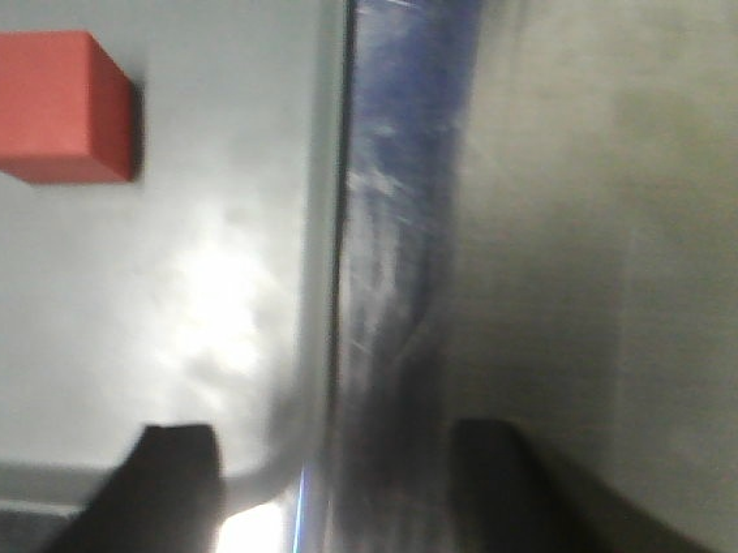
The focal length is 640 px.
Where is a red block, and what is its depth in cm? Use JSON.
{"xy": [48, 94], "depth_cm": 18.9}
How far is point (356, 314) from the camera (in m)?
0.218
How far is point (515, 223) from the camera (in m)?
0.218
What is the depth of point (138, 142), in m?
0.223
